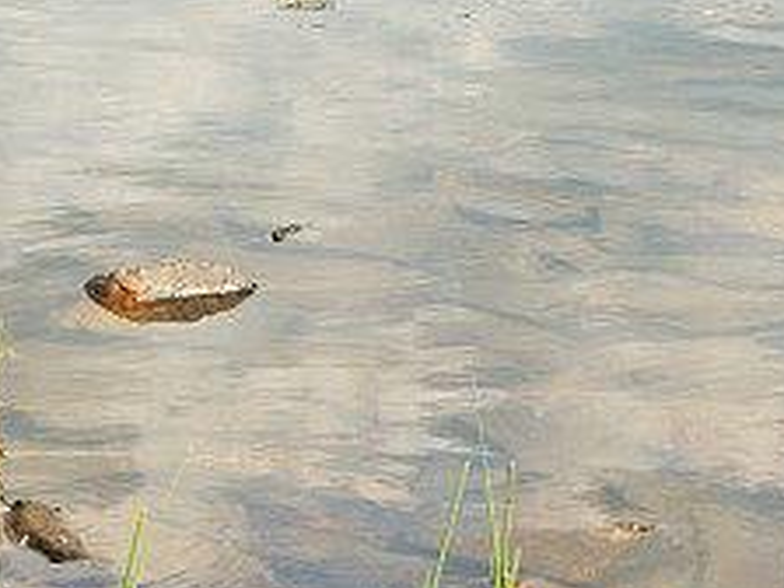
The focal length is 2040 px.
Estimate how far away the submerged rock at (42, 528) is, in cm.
643.8
